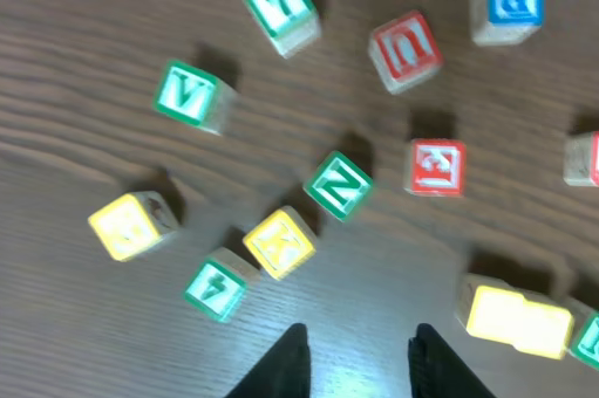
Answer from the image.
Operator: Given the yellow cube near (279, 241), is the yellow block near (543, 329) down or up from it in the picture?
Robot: down
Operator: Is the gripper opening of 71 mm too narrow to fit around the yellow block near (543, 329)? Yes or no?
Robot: no
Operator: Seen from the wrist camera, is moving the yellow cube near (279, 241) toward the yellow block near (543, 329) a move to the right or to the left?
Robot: right
